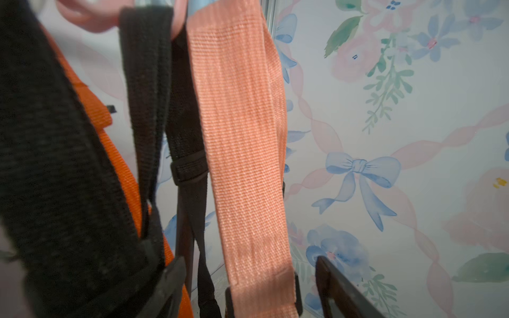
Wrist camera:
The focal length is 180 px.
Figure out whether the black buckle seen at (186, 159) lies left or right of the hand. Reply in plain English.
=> Left, that's it.
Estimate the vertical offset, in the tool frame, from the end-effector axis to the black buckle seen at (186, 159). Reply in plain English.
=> Shift 0.034m up.
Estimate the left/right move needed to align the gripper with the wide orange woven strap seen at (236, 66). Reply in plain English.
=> 0.008m left or so.
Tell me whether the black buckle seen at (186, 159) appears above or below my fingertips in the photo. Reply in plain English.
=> The black buckle seen at (186, 159) appears above the fingertips in the photo.
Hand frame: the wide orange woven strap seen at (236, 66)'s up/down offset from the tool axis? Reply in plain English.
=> Should be 0.088m up.
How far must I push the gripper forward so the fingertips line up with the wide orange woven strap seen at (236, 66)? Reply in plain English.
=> Something like 0.041m.
